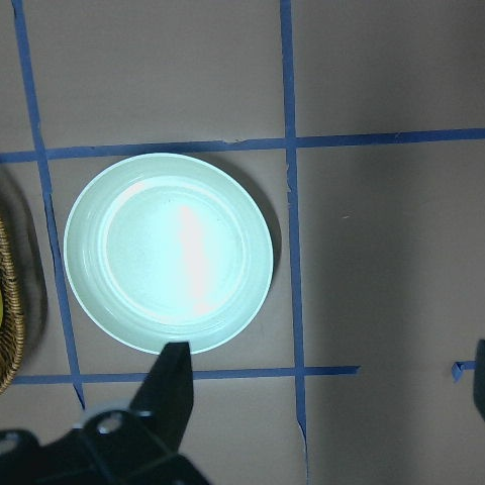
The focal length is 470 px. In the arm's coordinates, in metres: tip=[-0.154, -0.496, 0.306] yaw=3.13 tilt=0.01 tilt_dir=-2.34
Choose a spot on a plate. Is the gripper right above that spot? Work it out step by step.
Plate: pixel (167, 248)
Going straight down, the gripper lands at: (315, 217)
Error right in the picture ≈ -0.145 m
Error up in the picture ≈ -0.027 m
Picture right, in the arm's axes = (cos(yaw), sin(yaw)) = (cos(3.13), sin(3.13)) = (-1.000, 0.012)
Picture up, in the arm's axes = (-sin(yaw), cos(yaw)) = (-0.012, -1.000)
Move = error right × picture right + error up × picture up = -0.145 × (-1.000, 0.012) + (-0.027) × (-0.012, -1.000) = (0.145, 0.025) m
Goal = tip + move = (-0.154, -0.496) + (0.145, 0.025) = (-0.009, -0.471) m
Distance to move = √(0.145² + 0.025²) = 0.147 m
Lined up (within 0.02 m)? 0.147 ≥ 0.02, so no
